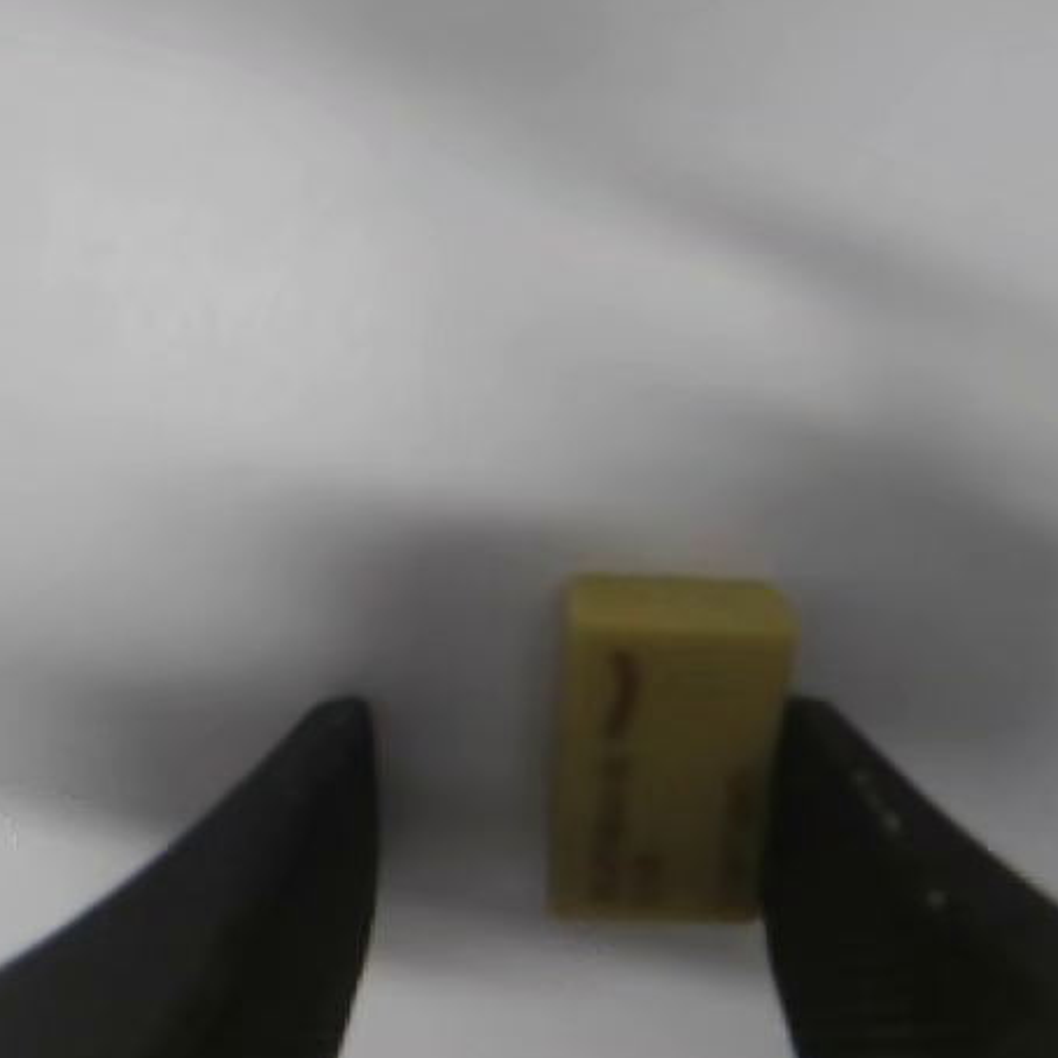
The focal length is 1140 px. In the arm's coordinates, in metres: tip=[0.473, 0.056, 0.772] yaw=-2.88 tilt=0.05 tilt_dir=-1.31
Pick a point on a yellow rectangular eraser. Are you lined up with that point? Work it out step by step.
Yellow rectangular eraser: pixel (676, 660)
Where the gripper would land: (567, 811)
Error right in the picture ≈ 0.010 m
Error up in the picture ≈ 0.023 m
Picture right, in the arm's axes = (cos(yaw), sin(yaw)) = (cos(-2.88), sin(-2.88)) = (-0.966, -0.259)
Picture up, in the arm's axes = (-sin(yaw), cos(yaw)) = (0.259, -0.966)
Move = error right × picture right + error up × picture up = 0.010 × (-0.966, -0.259) + 0.023 × (0.259, -0.966) = (-0.004, -0.025) m
Goal = tip + move = (0.473, 0.056) + (-0.004, -0.025) = (0.469, 0.031) m
Distance to move = √((-0.004)² + (-0.025)²) = 0.025 m
Lined up (within 0.02 m)? 0.025 ≥ 0.02, so no
